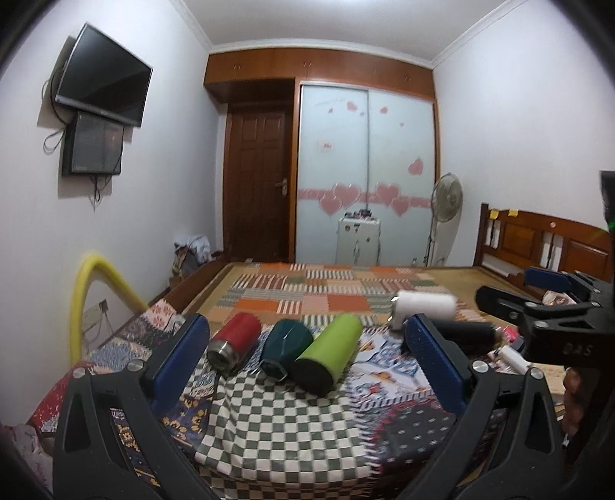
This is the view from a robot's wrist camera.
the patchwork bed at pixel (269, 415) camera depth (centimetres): 24
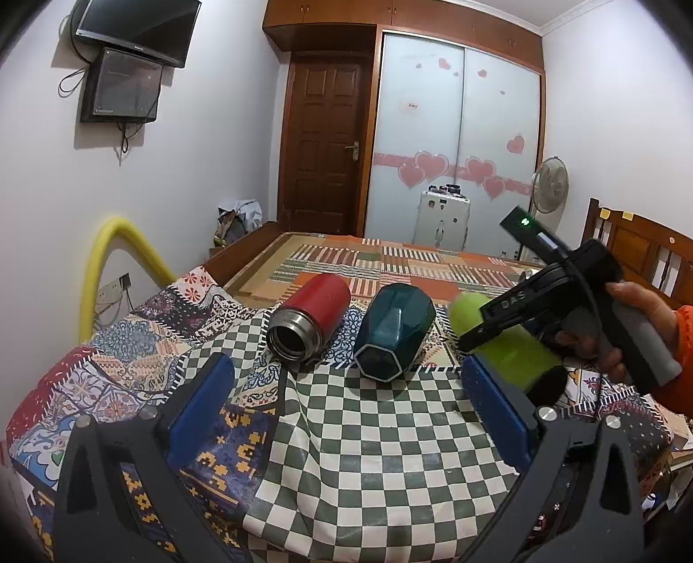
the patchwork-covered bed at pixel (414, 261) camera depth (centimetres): 115
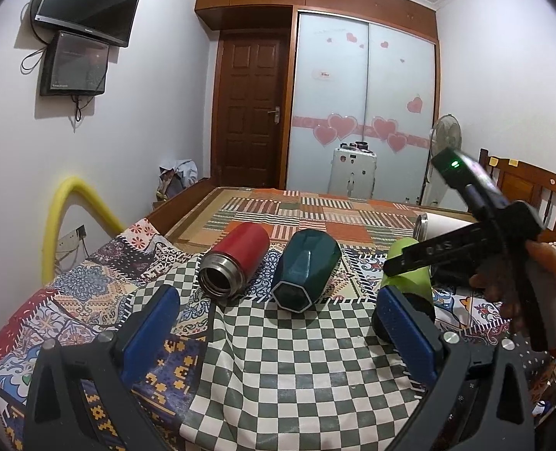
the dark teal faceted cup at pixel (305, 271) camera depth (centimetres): 23
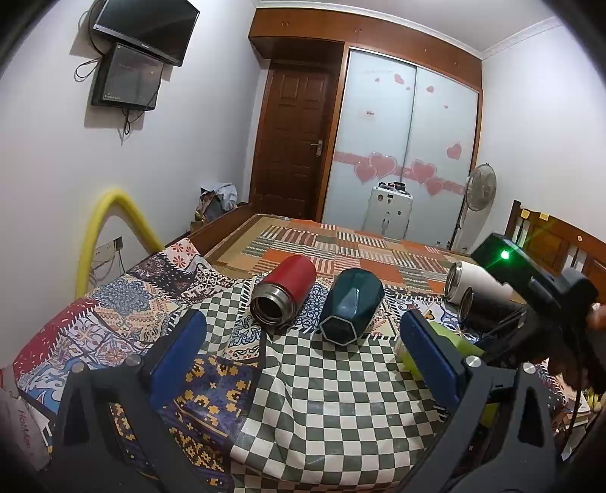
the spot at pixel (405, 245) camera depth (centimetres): 131
